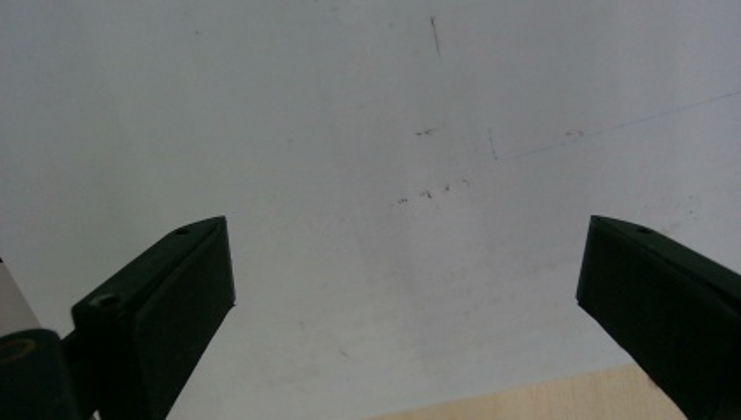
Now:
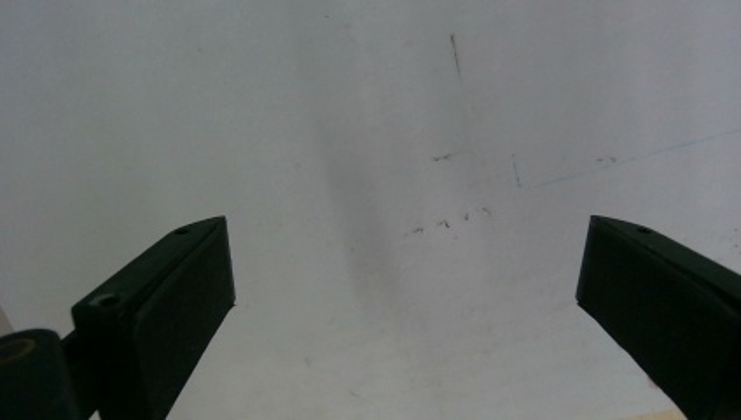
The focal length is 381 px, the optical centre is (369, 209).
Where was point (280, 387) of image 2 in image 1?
[277, 349]
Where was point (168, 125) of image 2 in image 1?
[168, 104]
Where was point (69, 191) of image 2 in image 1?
[75, 167]
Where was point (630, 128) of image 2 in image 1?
[595, 104]
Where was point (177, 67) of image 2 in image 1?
[176, 49]
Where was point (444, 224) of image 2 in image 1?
[427, 195]
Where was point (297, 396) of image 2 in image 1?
[293, 357]
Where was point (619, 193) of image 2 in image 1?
[586, 164]
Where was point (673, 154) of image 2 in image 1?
[635, 128]
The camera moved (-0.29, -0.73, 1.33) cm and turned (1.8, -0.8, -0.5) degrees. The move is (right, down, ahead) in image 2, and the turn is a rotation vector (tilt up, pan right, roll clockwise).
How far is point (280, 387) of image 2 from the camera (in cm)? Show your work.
Same point in image 1: (277, 349)
Lens distortion: small
Corrected for the turn = (277, 349) rotated by (-1.8, 0.8, 0.5) degrees = (280, 361)
Disparity in y = 361 - 387 = -26 px
Pixels from centre = 361 - 209 = 152 px
Depth = (focal length · move down - pixels from centre · move ahead) / disparity = (381 · (-0.73) - 152 · 1.33) / (-26) = (-278.13 - 202.16) / (-26) = -480.29 / (-26) = 18.5 cm
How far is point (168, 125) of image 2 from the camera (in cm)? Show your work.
Same point in image 1: (168, 104)
Lens distortion: small
Corrected for the turn = (168, 104) rotated by (-1.8, 0.8, 0.5) degrees = (177, 116)
Disparity in x = 177 - 168 = 9 px, too small to triangulate
Estimated depth ≈ 15.7 cm
